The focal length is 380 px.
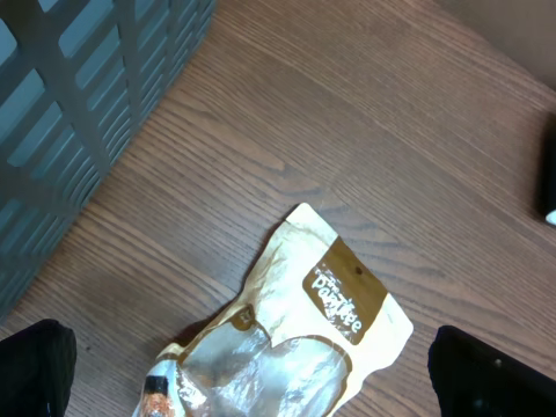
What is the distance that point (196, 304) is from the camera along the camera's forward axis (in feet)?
1.011

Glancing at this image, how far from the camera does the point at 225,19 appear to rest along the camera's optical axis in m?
0.356

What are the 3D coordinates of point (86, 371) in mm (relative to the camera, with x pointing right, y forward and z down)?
(-149, 279, 126)

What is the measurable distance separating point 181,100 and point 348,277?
8.39 inches

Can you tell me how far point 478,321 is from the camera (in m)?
0.375

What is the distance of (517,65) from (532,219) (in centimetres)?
17.4

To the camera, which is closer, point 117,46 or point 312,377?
point 117,46

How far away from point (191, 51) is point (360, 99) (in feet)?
0.578

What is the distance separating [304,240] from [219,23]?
21.9cm

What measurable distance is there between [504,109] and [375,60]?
15.5 centimetres

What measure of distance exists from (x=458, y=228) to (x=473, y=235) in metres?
0.018

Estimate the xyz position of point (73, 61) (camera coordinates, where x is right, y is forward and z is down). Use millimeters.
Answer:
(-68, 120, -49)

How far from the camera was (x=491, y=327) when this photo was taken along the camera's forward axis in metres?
0.377

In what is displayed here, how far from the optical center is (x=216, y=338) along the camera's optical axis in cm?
28.2

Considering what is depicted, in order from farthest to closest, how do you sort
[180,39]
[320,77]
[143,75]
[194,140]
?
[320,77] → [194,140] → [180,39] → [143,75]

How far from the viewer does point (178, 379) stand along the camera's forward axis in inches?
10.55

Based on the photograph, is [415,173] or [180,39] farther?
[415,173]

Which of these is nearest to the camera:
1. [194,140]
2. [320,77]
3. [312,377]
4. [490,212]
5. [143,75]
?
[143,75]

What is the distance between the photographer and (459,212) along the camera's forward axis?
38.9cm

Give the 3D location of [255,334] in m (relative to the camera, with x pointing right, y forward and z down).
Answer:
(-0.018, 0.283, 0.095)

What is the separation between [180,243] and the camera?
31.2 centimetres

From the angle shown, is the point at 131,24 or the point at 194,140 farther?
the point at 194,140

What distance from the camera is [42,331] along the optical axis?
82 millimetres
